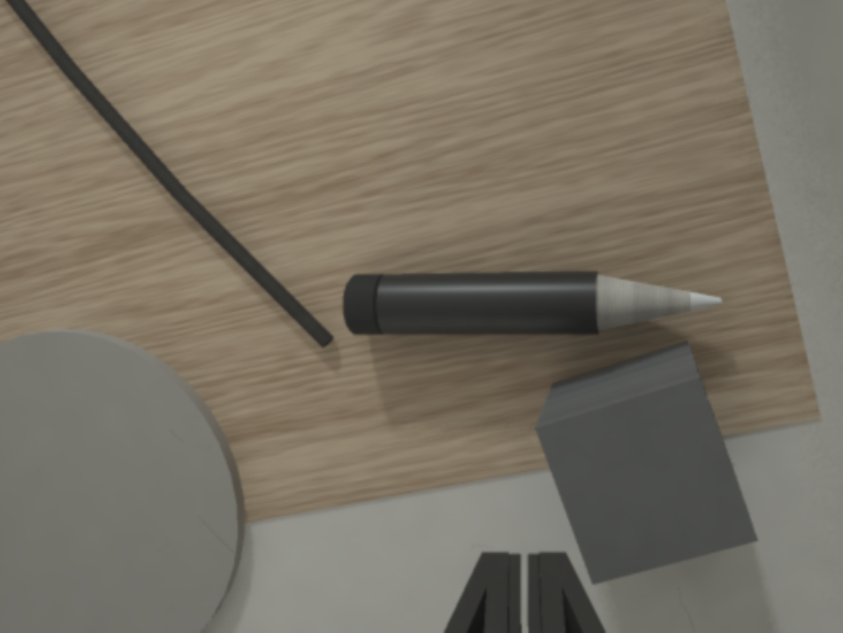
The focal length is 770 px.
tcp to the coaster at (x=106, y=490) along the approach axis, how far
Reply in plain English.
The gripper's remaining advance to be level with the coaster at (x=106, y=490) is 6.8 cm.

Give the along-axis distance from the fingertip plane to the marker at (x=506, y=302). Reply in plain English.
The approach-axis offset between the TCP and the marker at (x=506, y=302) is 5.5 cm.

Tell me which way, left or right, the TCP should go for the coaster at (x=106, y=490). Reply in plain English.
The coaster at (x=106, y=490) lies to the gripper's left.

